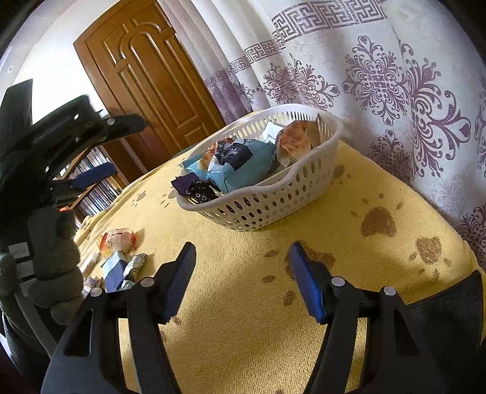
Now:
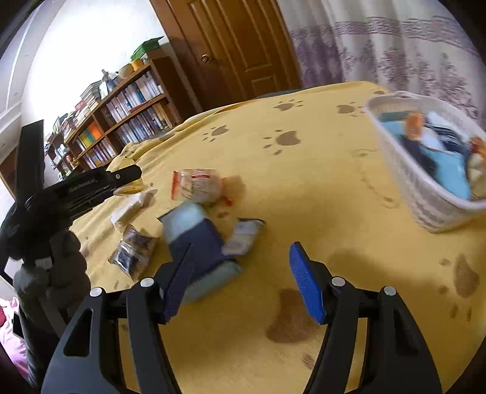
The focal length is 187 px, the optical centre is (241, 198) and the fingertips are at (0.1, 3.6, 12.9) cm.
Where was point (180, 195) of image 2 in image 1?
[106, 247]
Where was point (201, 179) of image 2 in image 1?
[116, 235]
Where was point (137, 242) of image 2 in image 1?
[91, 284]
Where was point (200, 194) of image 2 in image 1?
[116, 245]
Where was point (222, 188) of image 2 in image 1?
[132, 239]
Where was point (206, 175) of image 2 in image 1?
[119, 232]
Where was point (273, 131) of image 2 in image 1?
[169, 189]
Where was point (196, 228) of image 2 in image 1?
[115, 266]
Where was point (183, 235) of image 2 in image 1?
[110, 272]
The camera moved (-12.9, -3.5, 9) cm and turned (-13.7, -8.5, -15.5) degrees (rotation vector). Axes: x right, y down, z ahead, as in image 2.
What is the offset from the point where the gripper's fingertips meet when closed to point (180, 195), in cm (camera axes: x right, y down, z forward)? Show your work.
Match in image 1: (106, 247)
Lens distortion: too large to triangulate
Depth ≈ 20.1 cm
Right of the camera ≈ -6.8 cm
Down from the camera ≈ -0.3 cm
From the fingertips = (right, down, depth) - fingertips = (-6.8, -0.3, 20.1) - (0.1, 3.6, 12.9) = (-6.9, -3.9, 7.2) cm
Is that point where the fingertips would close? no
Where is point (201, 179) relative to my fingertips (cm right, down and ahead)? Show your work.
Match in image 1: (116, 235)
Lens distortion: too large to triangulate
Depth ≈ 20.7 cm
Right of the camera = (x - centre x) * depth / focal length = (201 - 241) * 20.7 / 187 = -4.4 cm
Down from the camera = (y - centre y) * depth / focal length = (179 - 198) * 20.7 / 187 = -2.1 cm
From the fingertips = (right, down, depth) - fingertips = (-4.4, -2.1, 20.7) - (0.1, 3.6, 12.9) = (-4.5, -5.7, 7.8) cm
Is that point where the fingertips would close? no
